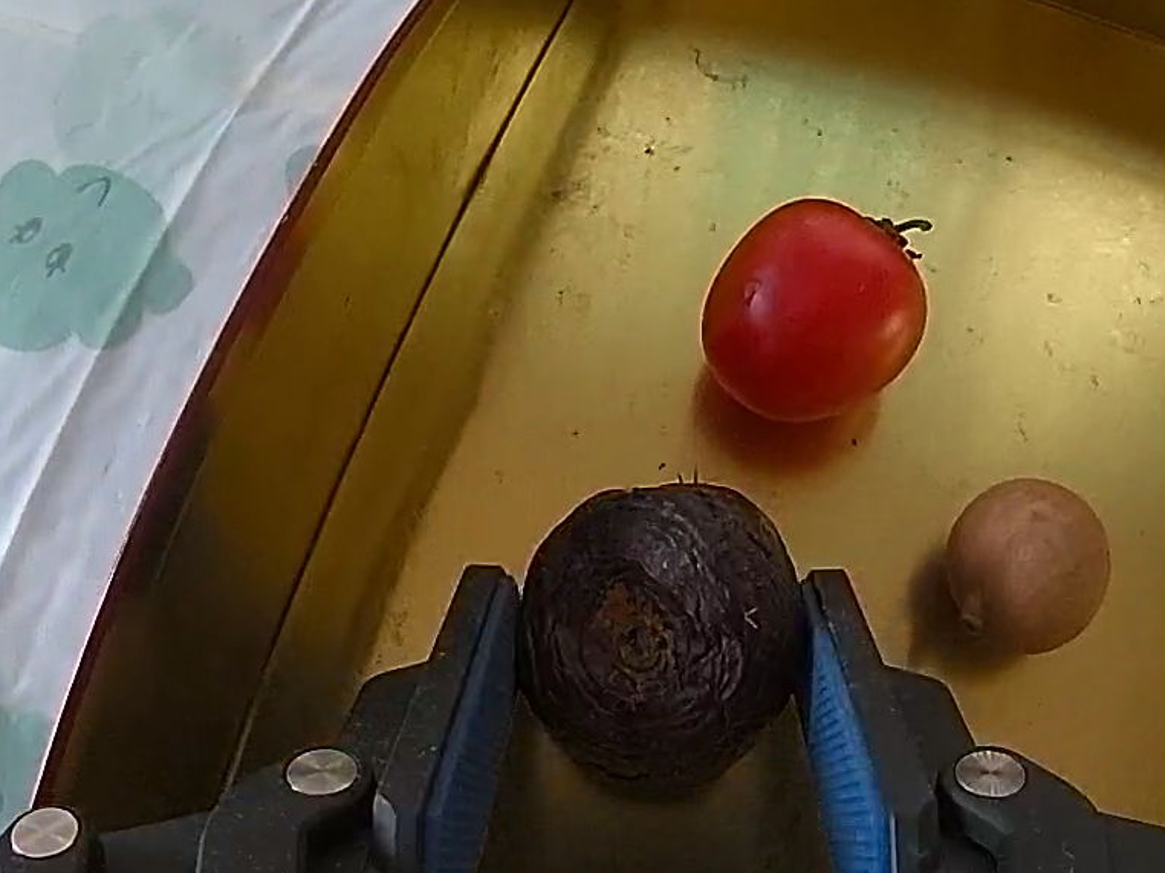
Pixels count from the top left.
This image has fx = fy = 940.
Of the small brown fruit at (1028,566) or the dark wrinkled passion fruit at (659,632), which would a right-moving sweep hit last? the small brown fruit
Told to pick the object farther left in the photo, which should the robot choose: the dark wrinkled passion fruit at (659,632) or the small brown fruit at (1028,566)? the dark wrinkled passion fruit
